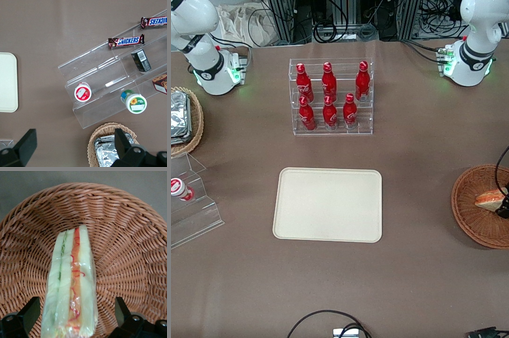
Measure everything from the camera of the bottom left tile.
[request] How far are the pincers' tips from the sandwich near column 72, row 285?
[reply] The fingertips are 34 millimetres from the sandwich near column 72, row 285.
